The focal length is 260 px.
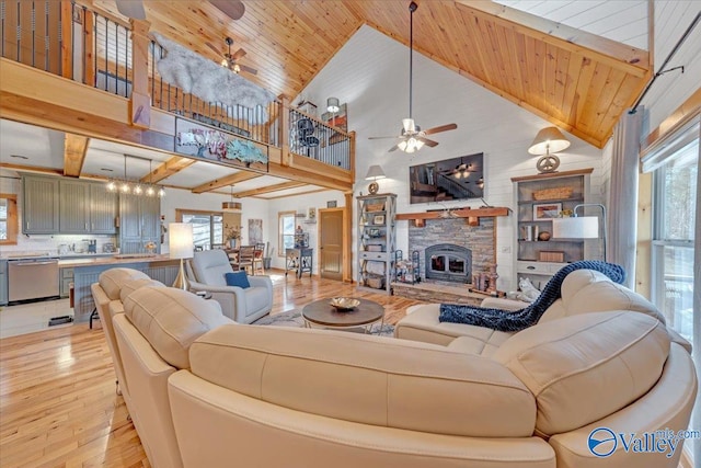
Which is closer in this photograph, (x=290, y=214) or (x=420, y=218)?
(x=420, y=218)

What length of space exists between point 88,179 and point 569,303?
7.91 meters

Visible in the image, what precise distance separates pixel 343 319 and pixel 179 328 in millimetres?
1754

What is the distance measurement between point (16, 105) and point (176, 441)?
10.9ft

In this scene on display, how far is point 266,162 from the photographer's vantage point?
4.14 metres

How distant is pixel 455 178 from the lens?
4785 millimetres

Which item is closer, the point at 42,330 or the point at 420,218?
the point at 42,330

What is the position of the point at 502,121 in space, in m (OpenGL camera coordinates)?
(2.52, 1.87, -4.35)

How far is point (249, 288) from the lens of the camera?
3609mm

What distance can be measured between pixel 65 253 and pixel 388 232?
21.3 ft

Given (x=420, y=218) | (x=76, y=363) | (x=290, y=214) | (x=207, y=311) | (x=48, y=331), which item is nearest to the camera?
(x=207, y=311)

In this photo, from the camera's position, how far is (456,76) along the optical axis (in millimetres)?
4781

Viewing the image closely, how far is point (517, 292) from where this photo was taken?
12.5 feet

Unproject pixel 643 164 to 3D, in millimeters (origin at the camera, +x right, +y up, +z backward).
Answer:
(2426, 571, -2170)

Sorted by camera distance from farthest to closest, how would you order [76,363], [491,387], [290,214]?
[290,214] → [76,363] → [491,387]

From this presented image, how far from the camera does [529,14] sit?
7.76 feet

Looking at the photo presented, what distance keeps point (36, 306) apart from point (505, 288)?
7754mm

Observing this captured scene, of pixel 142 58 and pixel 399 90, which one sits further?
pixel 399 90

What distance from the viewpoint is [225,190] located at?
7.60 meters

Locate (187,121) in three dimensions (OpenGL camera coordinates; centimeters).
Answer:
(-204, 142, -329)

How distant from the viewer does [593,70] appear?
2371 millimetres

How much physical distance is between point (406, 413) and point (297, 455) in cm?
27

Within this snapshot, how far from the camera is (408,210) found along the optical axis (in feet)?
17.7
